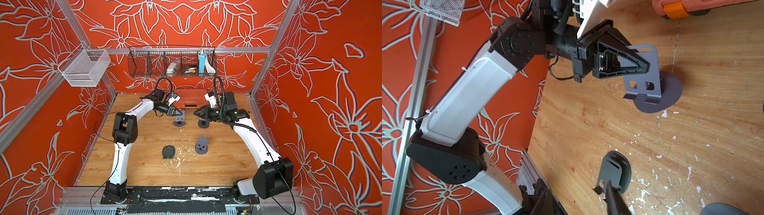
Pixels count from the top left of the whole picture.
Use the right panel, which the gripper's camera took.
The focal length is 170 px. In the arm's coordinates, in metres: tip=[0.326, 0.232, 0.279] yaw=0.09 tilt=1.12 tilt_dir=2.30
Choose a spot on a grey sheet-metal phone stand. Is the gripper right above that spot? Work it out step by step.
Grey sheet-metal phone stand: at (640, 91)
Where the gripper would land: (716, 179)
Error right in the image ≈ -0.074 m
Error up in the image ≈ 0.140 m
Image right, in the arm's axes = (cos(yaw), sin(yaw)) = (cos(0.09), sin(0.09)) = (0.996, 0.090)
Image up, in the arm's axes = (-sin(yaw), cos(yaw)) = (-0.090, 0.996)
Move = error right * image right + error up * image up = -0.074 * (0.996, 0.090) + 0.140 * (-0.090, 0.996) = (-0.086, 0.133) m
New position = tip + move = (0.326, 0.232) + (-0.086, 0.133) = (0.240, 0.365) m
Length of the move = sqrt((-0.086)^2 + 0.133^2) = 0.158 m
Lined up (within 0.02 m)? 0.158 >= 0.02, so no
